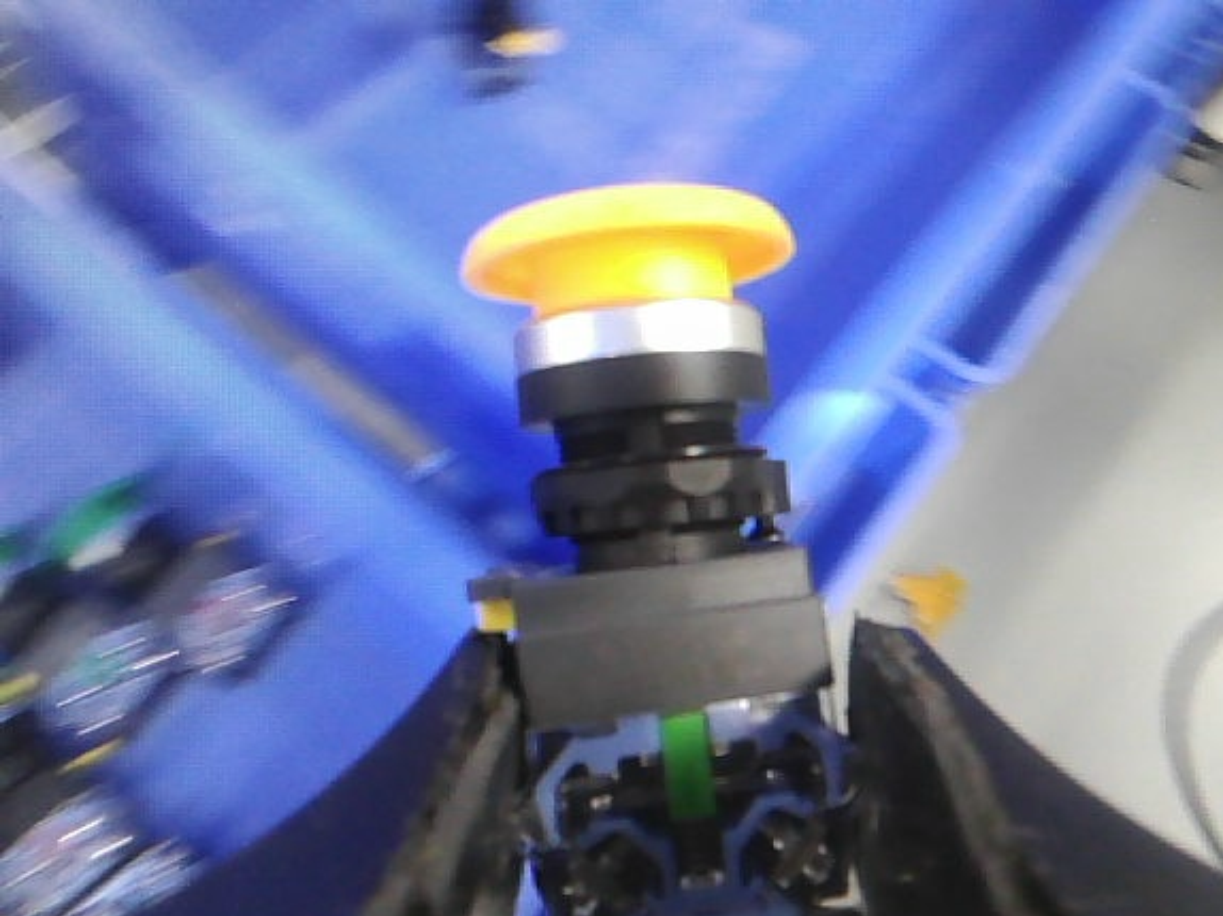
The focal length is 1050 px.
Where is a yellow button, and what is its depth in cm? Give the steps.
Pixel: (623, 243)
Edges: (464, 263), (788, 229)
Apparent size = sqrt((788 - 464)^2 + (263 - 229)^2) = 326 px
Actual size ≈ 3.8 cm
Depth = focal length * actual size / apparent size = 1050 * 3.8 / 326 = 12.2 cm
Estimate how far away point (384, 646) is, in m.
0.379
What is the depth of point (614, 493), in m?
0.112
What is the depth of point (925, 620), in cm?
119.8
